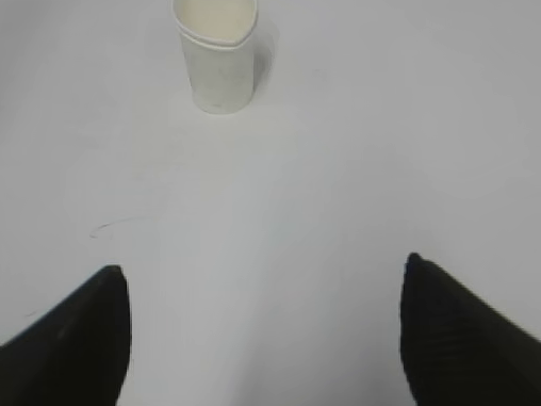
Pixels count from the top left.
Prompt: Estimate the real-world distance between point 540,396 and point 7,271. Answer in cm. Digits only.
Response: 36.8

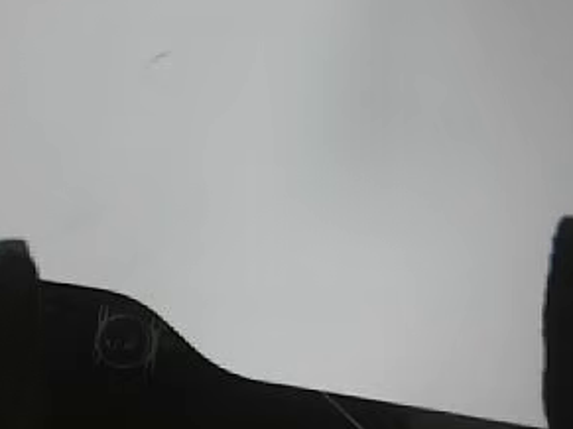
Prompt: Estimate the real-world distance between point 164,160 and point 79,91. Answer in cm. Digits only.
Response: 4.6

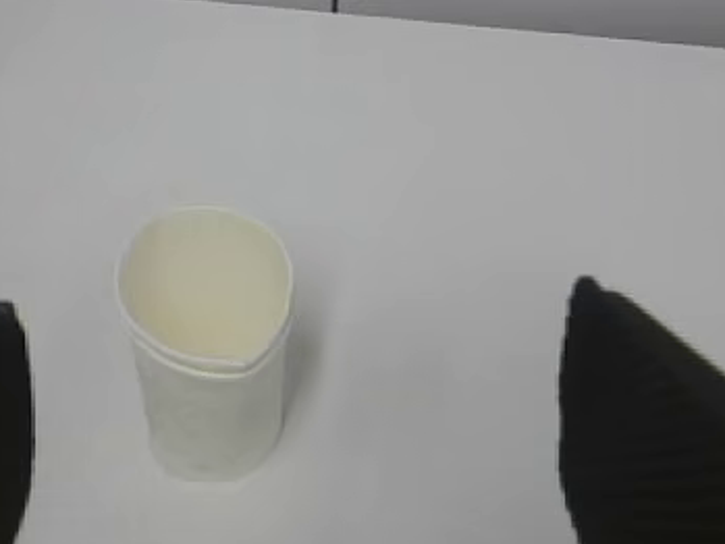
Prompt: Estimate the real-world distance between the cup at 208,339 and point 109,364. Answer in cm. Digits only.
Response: 5.1

